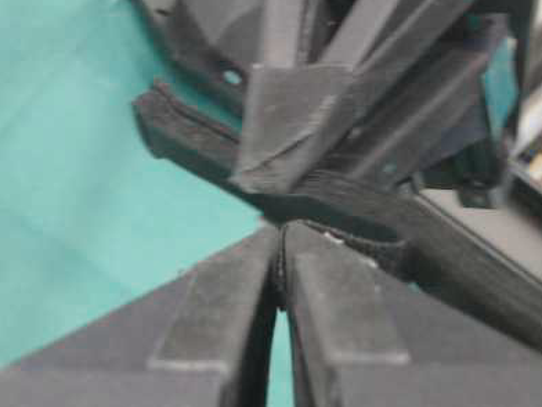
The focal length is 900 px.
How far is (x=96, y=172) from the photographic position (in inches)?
18.81

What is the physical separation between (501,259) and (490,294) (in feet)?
1.87

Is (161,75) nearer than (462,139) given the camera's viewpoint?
No

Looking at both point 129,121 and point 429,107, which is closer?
point 429,107

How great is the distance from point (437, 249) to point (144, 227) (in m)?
0.32

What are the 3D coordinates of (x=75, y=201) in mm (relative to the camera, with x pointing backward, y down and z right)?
(-450, -1, -98)

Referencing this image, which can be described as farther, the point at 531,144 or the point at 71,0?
the point at 531,144

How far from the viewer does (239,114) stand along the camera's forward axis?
1.949ft

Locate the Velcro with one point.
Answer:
(383, 249)

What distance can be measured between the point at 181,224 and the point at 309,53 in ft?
0.95

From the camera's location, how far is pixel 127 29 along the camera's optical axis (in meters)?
0.60

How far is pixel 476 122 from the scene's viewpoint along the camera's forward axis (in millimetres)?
237

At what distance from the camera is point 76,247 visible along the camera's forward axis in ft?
1.41

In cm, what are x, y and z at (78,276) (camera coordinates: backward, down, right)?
(-41.6, 3.4, -8.9)

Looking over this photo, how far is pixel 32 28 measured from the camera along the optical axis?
1.747 ft

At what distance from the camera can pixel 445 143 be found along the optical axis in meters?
0.23

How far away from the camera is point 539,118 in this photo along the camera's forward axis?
113.67 inches

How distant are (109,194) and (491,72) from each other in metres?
0.28
